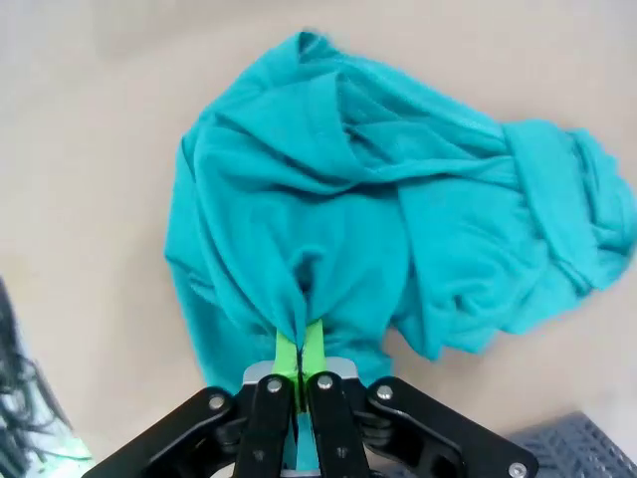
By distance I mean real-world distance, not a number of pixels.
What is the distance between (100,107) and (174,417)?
19.5 cm

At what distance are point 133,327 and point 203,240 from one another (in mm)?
120

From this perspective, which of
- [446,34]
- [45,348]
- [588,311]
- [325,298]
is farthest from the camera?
[45,348]

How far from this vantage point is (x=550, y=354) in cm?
20.2

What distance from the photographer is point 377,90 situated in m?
0.160

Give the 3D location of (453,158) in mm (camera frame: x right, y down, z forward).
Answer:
(62, -41, 157)

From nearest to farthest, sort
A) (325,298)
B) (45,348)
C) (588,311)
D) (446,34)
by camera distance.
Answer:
(325,298) → (446,34) → (588,311) → (45,348)

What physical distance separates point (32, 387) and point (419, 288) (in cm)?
62.4

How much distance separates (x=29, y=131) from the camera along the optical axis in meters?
0.194

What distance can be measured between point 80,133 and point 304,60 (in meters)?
0.153

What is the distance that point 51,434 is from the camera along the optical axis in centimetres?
44.7

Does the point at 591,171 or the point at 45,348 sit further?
the point at 45,348

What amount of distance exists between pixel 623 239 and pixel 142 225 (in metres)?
0.298

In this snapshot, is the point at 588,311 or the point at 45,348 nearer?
the point at 588,311

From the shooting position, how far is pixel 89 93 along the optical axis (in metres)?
0.186

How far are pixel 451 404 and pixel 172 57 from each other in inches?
10.93

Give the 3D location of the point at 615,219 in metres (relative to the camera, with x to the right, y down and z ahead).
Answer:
(0.172, -0.017, 0.159)

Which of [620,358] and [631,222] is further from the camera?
[620,358]

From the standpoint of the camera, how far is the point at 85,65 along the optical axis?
0.593 ft

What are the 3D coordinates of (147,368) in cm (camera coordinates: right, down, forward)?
(-12.0, 8.5, 22.8)

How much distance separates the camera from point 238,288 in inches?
5.75

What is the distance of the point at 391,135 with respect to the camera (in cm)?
16.0

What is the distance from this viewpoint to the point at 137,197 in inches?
7.85
